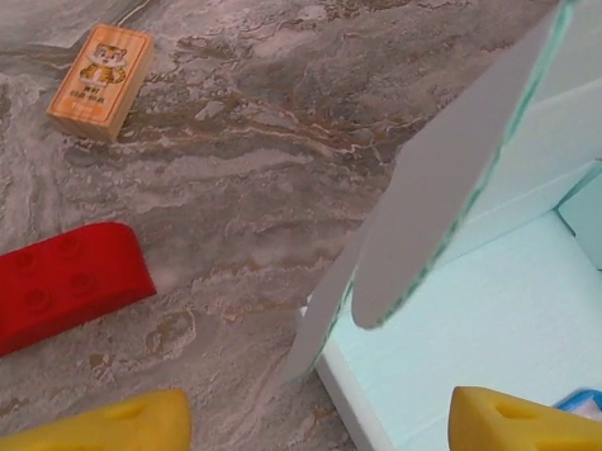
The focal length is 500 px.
Distance of pixel x=178, y=436 from camera < 7 centimetres? Answer yes or no.

No

If you stretched a string from pixel x=114, y=160 straight to pixel x=178, y=436, how long would it be in centimetres?

Around 17.8 centimetres

More than 60 centimetres between the camera and pixel x=61, y=15? Answer yes or no.

No

From pixel x=347, y=430, how far is pixel x=61, y=15 in centimetres?

Around 25.7 centimetres

how far is pixel x=285, y=398 from pixel x=503, y=450 in real life
Give it in centimetres.

Around 14.1 centimetres

So how far away from us is pixel x=559, y=198 in this picture in centimetres?

Around 23.5 centimetres

camera to pixel x=503, y=450 distance pls
Give it in centimetres.

Around 6.7 centimetres

